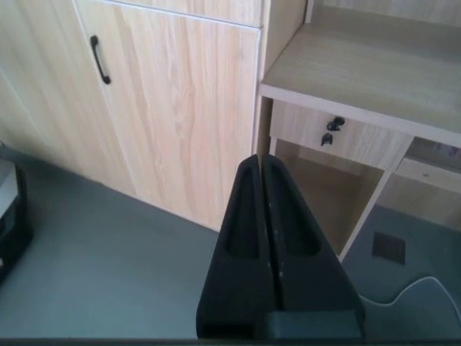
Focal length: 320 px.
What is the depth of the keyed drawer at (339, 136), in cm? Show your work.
True size ≈ 27.2 cm
Edges: (272, 119), (397, 152)
Size in pixels = sqrt((397 - 272)^2 + (152 - 119)^2) = 129 px
Distance = focal length * true size / size in pixels = 320 * 27.2 / 129 = 67.5 cm
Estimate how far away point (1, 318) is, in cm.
95.4
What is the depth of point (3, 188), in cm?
98.1
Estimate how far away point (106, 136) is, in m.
0.989
